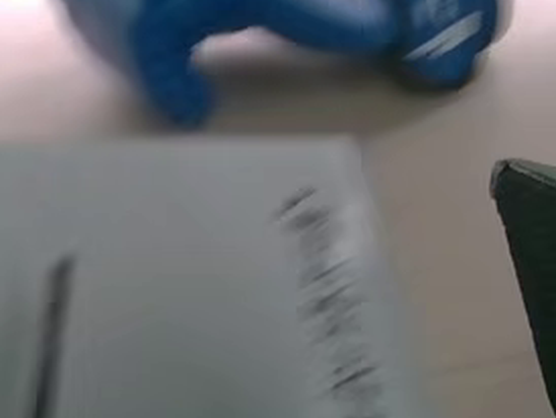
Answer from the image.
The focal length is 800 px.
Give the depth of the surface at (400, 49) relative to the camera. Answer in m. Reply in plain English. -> Seen from the camera, the surface at (400, 49) lies at a depth of 0.422 m.
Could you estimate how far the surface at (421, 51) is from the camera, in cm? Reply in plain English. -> The estimated depth of the surface at (421, 51) from the camera is 42.1 cm.
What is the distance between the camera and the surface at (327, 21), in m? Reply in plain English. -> The range from the camera to the surface at (327, 21) is 0.392 m.
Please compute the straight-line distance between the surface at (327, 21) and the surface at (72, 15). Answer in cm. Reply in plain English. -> The vector from the surface at (327, 21) to the surface at (72, 15) has a length of 13.6 cm.
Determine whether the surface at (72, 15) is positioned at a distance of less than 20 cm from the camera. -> Nope.
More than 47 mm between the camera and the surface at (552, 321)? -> Yep.
